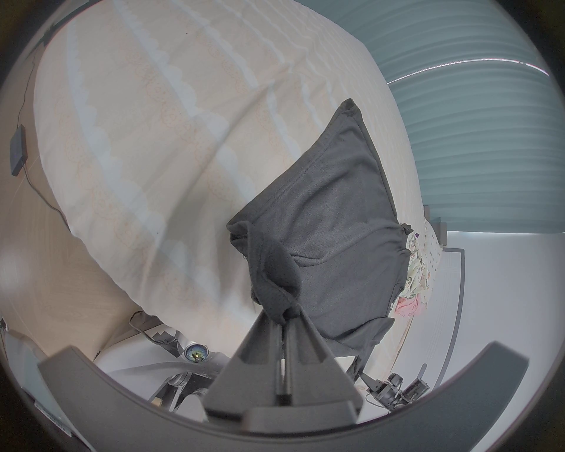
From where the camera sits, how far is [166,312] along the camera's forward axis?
8.9cm

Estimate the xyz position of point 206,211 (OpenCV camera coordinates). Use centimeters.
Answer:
(-5.6, -1.1, 10.6)

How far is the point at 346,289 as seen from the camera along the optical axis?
224 millimetres

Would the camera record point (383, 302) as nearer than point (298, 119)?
No

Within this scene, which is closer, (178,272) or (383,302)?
(178,272)

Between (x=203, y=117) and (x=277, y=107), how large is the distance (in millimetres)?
85

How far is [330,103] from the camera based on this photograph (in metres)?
0.20

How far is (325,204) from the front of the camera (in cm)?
18.2

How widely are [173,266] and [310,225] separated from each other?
135 millimetres

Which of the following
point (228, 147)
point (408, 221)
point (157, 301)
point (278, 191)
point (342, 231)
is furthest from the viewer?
point (408, 221)

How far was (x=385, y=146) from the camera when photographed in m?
0.37

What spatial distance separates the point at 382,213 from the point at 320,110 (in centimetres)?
24.9

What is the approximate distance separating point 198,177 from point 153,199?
35 mm

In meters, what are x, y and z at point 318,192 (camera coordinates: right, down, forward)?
(0.042, -0.039, 0.172)

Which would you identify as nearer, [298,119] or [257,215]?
[257,215]

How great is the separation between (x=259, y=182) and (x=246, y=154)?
2.7 centimetres

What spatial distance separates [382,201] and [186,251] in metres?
0.37

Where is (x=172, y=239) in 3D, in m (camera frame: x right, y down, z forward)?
(-0.076, 0.010, 0.093)

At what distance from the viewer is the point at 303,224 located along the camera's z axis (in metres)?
0.16

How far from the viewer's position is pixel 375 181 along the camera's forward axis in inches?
11.14

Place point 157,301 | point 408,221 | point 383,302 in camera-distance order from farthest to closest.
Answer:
point 408,221
point 383,302
point 157,301

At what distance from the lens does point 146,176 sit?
80mm

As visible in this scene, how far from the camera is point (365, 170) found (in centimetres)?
25.2
